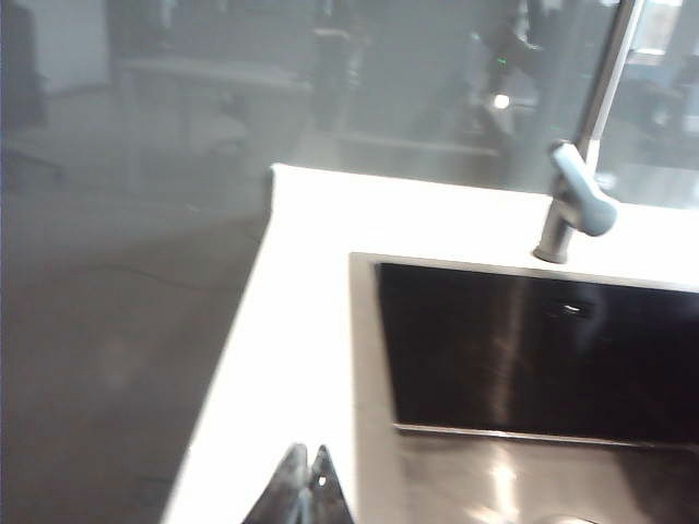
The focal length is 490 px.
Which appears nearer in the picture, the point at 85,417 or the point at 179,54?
the point at 179,54

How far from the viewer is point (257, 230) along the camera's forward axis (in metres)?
0.626

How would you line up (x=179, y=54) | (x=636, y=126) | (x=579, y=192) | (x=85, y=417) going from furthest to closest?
(x=85, y=417) > (x=636, y=126) > (x=179, y=54) > (x=579, y=192)

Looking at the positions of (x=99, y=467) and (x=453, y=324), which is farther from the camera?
(x=99, y=467)

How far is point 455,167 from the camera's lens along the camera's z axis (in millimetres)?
633

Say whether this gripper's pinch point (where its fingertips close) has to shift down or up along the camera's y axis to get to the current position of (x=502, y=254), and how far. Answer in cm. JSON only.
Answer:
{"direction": "up", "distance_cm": 4.8}

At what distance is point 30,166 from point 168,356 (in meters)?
0.287

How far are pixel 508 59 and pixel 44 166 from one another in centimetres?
55.4

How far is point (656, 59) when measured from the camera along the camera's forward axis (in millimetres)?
589

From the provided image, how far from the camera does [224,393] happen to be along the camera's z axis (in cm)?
27.7

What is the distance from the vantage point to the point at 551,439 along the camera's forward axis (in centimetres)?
57.8

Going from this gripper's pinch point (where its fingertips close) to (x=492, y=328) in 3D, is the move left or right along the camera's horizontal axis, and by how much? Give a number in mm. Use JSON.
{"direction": "right", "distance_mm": 150}

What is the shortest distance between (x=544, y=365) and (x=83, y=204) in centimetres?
56.5

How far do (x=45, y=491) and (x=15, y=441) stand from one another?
0.096 metres

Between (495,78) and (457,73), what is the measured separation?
47 mm

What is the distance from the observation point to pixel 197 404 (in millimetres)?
711

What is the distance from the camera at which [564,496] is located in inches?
19.95

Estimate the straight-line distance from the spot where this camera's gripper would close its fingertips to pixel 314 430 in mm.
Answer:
175

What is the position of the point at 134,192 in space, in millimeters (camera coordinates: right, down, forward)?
(-267, -84, 595)

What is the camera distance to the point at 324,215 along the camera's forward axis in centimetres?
59.7

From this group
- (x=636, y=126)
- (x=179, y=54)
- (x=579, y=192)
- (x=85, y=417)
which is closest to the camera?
(x=579, y=192)

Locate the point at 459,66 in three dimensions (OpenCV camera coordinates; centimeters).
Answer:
(11.8, -23.2, 58.5)

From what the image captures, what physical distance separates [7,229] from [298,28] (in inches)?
16.62

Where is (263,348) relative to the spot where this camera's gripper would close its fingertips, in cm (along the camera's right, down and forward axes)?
(-5.3, 1.8, 22.8)

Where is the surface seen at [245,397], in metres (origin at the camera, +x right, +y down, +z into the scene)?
(-0.063, 0.075, 0.277)

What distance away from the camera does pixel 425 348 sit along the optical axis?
1.728 feet

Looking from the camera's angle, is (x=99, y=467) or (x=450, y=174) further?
(x=99, y=467)
